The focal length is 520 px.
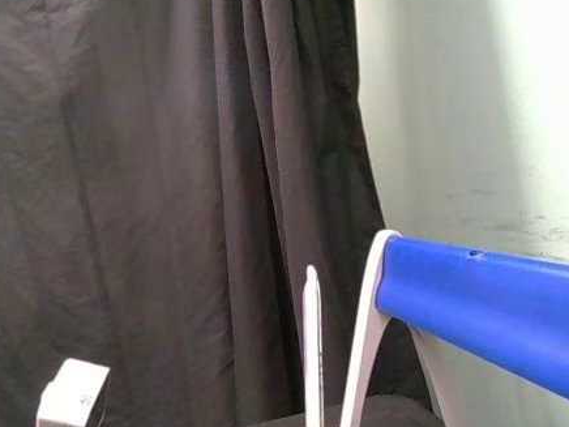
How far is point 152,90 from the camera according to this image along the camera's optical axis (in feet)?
3.779

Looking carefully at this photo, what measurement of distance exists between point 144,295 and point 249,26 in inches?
24.66

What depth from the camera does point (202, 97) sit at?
1105 mm

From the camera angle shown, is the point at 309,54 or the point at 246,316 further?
the point at 246,316

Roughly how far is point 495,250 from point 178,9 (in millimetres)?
809

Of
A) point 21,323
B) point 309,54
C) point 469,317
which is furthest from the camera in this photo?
point 21,323

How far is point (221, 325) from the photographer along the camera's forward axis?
1103mm

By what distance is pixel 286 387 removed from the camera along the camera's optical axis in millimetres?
1051

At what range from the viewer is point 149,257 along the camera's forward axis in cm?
116.9

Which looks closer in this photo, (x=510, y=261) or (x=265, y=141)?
(x=510, y=261)

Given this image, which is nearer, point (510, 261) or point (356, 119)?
point (510, 261)

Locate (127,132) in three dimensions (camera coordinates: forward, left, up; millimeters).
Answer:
(1161, 350, 178)

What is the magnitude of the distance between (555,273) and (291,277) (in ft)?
2.178

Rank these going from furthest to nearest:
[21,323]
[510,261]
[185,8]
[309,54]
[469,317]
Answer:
1. [21,323]
2. [185,8]
3. [309,54]
4. [469,317]
5. [510,261]

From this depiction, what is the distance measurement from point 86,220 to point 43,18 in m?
0.450

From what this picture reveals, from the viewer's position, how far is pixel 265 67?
37.72 inches

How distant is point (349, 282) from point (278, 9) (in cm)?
50.3

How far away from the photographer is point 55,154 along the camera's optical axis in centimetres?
118.0

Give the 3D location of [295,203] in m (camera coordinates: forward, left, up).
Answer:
(0.911, -0.019, 0.017)

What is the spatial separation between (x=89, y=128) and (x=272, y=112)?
1.541ft

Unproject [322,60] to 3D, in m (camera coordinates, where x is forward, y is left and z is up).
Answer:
(0.981, -0.071, 0.281)

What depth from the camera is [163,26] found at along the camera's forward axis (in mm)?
1143

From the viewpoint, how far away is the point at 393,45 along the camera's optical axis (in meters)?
1.194
